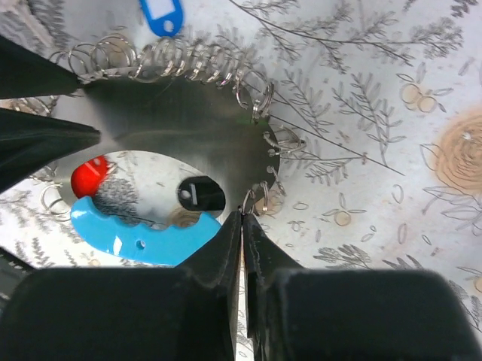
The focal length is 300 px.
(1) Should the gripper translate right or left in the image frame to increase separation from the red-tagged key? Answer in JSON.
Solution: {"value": "right"}
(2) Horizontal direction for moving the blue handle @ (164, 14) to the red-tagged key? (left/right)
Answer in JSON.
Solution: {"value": "left"}
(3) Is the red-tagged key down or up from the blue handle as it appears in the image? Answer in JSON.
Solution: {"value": "down"}
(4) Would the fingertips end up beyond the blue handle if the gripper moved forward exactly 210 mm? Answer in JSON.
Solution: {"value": true}
